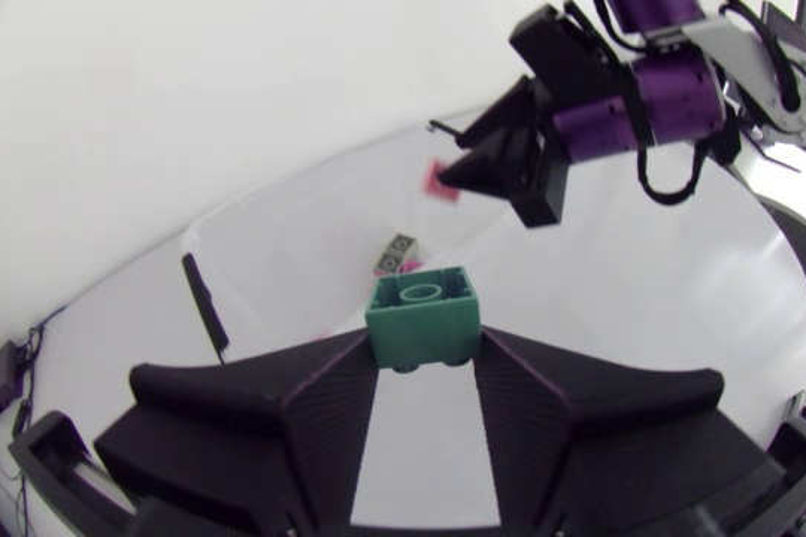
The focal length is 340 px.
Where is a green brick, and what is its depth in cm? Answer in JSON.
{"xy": [423, 316], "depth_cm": 9.3}
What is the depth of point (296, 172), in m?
0.59
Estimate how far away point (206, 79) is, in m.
0.39
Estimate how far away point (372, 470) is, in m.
0.27
